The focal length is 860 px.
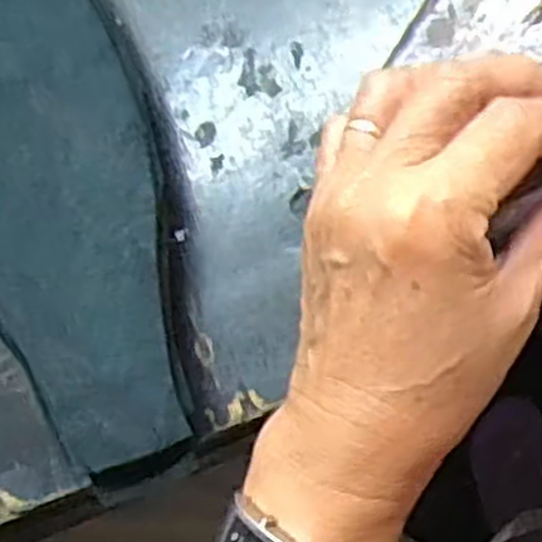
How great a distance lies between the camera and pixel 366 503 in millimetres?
252

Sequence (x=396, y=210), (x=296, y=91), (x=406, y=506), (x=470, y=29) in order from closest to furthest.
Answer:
1. (x=396, y=210)
2. (x=406, y=506)
3. (x=470, y=29)
4. (x=296, y=91)

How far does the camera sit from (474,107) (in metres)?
0.25

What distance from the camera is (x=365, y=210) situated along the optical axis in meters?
0.24

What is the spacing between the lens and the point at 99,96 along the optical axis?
0.33 meters

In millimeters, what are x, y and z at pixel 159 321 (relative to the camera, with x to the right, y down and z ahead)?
(-38, 18, 305)

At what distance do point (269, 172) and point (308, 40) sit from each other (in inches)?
2.05

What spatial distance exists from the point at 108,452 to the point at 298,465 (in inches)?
2.89

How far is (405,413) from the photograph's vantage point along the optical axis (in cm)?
24.2

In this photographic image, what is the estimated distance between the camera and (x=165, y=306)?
12.18 inches

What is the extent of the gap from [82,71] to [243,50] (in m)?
0.06

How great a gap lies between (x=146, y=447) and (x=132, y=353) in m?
0.03

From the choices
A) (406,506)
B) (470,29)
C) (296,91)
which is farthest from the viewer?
(296,91)

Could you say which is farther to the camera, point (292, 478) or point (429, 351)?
point (292, 478)

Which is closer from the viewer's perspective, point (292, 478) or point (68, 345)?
point (292, 478)

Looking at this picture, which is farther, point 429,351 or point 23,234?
point 23,234

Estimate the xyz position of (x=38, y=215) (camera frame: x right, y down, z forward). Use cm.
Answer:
(-8.0, -1.8, 32.3)

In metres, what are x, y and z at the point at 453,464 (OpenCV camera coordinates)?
(0.206, 0.219, 0.946)

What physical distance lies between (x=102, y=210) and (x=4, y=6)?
0.08m

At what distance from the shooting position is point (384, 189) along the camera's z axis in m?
0.24

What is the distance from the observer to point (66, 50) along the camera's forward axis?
333 mm

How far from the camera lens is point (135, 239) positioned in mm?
314

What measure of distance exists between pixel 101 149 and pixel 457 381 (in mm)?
156
